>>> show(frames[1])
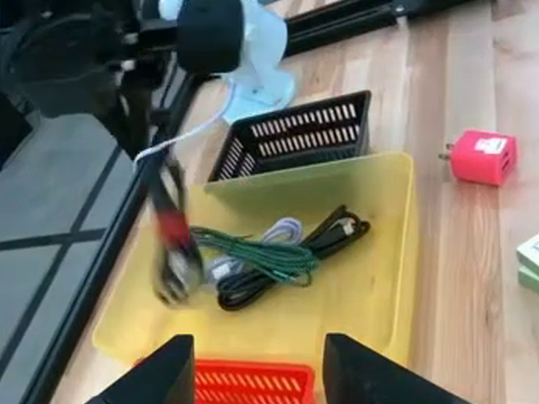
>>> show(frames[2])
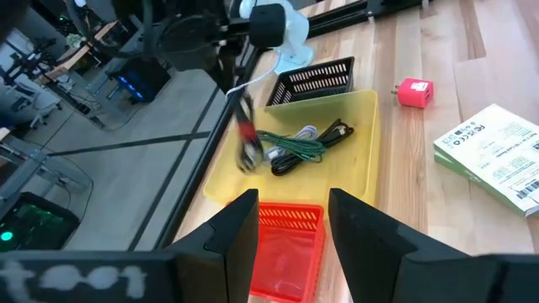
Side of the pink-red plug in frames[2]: right.
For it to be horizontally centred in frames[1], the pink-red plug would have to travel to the left.
